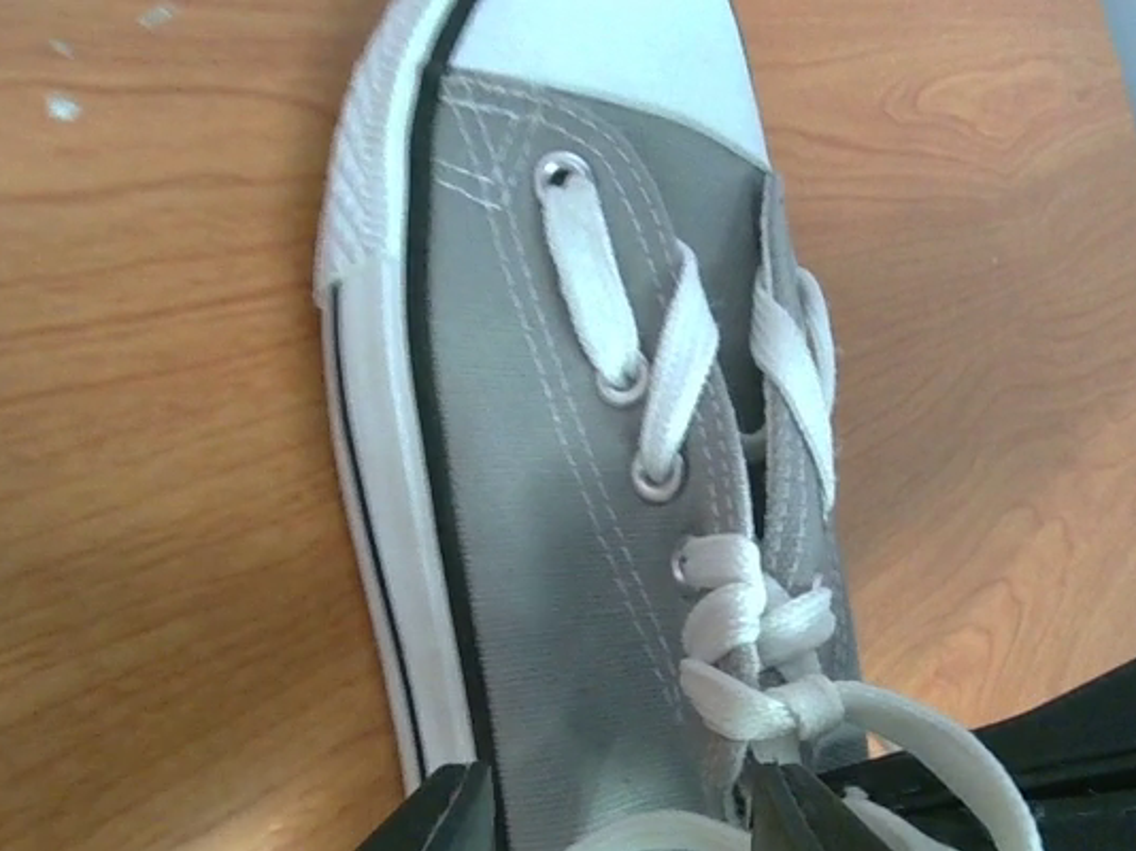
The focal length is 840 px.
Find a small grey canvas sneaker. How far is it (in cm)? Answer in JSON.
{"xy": [581, 352], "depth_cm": 13.6}
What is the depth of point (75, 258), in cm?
11.9
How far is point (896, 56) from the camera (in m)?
0.307
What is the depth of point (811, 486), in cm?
12.8
